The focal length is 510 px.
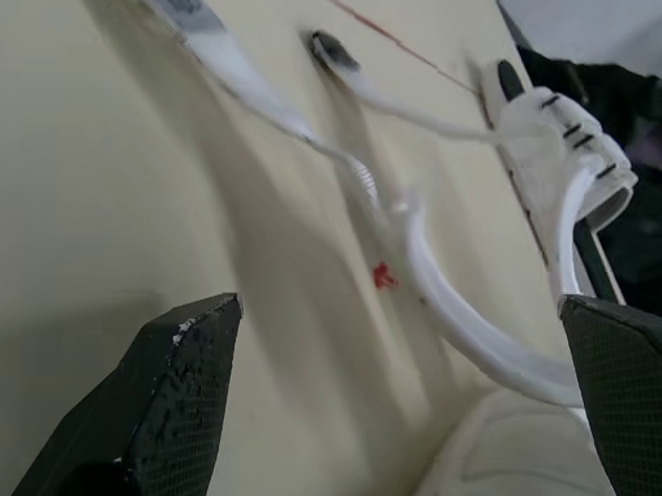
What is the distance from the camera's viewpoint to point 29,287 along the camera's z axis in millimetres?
88

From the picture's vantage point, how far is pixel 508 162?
385 mm

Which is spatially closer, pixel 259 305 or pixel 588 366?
pixel 588 366

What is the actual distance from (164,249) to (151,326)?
1.49 inches

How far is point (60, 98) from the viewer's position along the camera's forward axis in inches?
4.16

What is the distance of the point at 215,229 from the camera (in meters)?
0.124

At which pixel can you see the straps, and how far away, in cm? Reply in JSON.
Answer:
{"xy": [434, 285], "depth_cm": 14.2}

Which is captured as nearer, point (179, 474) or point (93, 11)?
point (179, 474)

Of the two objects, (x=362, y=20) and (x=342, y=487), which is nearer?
(x=342, y=487)

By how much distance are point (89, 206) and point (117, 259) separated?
12 mm

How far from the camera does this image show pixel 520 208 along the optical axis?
37.7 cm

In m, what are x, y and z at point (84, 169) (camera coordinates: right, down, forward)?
(-0.048, -0.015, 0.104)

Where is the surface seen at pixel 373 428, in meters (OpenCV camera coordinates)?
(0.012, 0.051, 0.141)

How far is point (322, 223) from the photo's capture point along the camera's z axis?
0.520 feet

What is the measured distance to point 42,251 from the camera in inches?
3.62

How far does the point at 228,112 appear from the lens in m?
0.142

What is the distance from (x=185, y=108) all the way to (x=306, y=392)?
7.7 cm

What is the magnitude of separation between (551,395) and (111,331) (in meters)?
0.102
